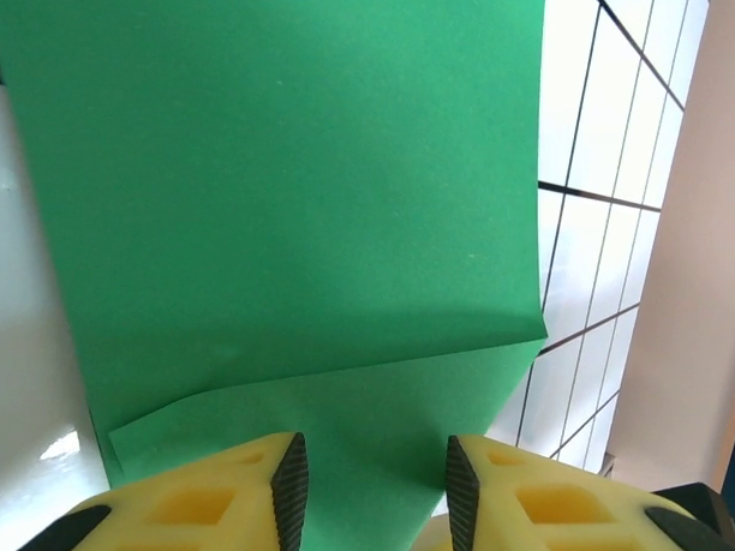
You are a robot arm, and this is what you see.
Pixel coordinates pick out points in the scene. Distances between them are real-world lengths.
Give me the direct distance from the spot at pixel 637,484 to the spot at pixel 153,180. ~65.6 cm
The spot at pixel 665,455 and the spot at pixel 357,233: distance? ~59.0 cm
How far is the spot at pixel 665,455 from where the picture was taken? ~54.3 cm
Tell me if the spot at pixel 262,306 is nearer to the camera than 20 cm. yes
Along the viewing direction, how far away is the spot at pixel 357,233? ~12.3 cm
